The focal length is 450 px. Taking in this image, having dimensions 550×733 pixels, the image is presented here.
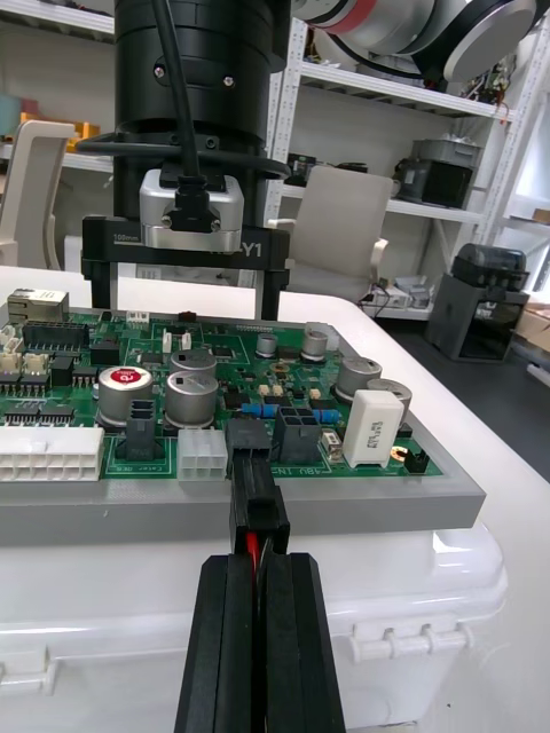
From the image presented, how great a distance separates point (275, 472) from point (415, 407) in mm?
437

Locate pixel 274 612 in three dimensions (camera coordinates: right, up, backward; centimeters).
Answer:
(0.1, -4.9, -8.8)

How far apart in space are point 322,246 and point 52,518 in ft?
7.614

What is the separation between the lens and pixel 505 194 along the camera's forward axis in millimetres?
2803

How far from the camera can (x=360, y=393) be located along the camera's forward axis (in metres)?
0.150

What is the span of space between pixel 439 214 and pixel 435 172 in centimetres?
25.3

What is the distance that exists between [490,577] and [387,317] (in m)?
3.184

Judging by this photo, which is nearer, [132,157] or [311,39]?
[132,157]

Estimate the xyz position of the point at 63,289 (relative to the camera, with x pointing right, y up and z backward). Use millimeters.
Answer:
(-340, 124, -734)

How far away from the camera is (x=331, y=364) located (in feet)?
0.765

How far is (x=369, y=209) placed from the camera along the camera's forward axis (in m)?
2.279

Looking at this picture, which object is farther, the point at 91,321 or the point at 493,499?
the point at 493,499

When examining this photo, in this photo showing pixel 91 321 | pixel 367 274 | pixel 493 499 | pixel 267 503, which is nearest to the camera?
pixel 267 503

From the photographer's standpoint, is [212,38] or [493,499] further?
[493,499]

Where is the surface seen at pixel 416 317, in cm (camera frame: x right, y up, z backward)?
(102.5, 33.3, -317.2)

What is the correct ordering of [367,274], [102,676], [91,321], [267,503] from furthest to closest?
[367,274] → [91,321] → [102,676] → [267,503]

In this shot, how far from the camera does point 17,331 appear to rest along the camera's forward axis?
22.0 centimetres

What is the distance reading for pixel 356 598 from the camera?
160 millimetres

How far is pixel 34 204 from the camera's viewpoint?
1.249m

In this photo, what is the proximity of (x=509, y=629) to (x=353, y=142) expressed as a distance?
3.104 meters

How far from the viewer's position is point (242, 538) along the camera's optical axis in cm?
10.6

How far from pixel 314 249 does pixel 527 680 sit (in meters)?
2.231

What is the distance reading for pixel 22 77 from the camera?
2417 mm
